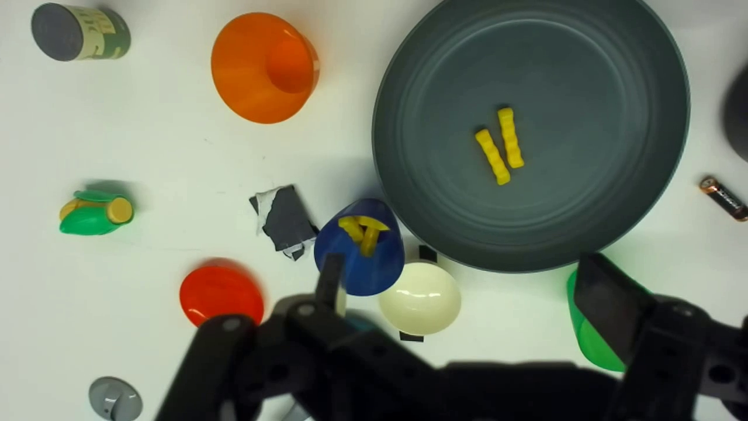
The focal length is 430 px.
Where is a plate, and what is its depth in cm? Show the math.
Pixel: (572, 117)
Endpoints: (371, 136), (686, 136)
Apparent size = 686 - 371 = 315 px
Real size ≈ 24.9 cm
Distance from the camera = focal length × real size / apparent size = 430 × 24.9 / 315 = 34.0 cm
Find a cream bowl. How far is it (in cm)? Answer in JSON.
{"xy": [422, 303], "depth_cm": 43.5}
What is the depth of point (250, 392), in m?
0.109
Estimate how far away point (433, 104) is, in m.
0.376
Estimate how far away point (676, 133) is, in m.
0.339
